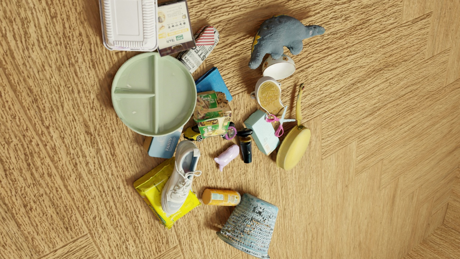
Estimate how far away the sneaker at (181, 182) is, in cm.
100.0
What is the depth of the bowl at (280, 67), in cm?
112.4
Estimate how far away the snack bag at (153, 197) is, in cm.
109.4
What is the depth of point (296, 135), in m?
1.260
